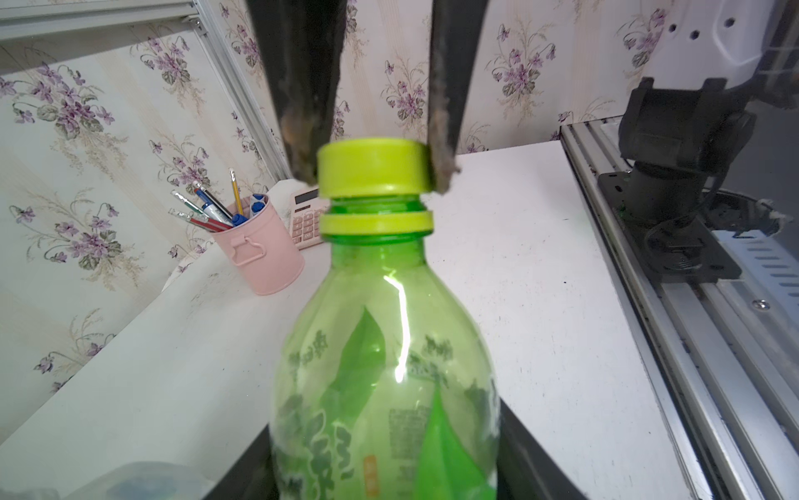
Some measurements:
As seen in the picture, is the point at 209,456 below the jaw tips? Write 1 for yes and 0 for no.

1.

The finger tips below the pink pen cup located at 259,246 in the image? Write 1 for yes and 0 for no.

1.

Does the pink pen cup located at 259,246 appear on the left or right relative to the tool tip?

Left, I think.

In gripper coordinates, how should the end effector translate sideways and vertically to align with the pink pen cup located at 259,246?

In the tool frame, pointing the fingers straight at the pink pen cup located at 259,246 calls for a shift of 18.5 centimetres left and 8.5 centimetres down.

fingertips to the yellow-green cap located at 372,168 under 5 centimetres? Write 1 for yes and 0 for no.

0

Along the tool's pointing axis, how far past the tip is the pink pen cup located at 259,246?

The pink pen cup located at 259,246 is 28.1 centimetres ahead.

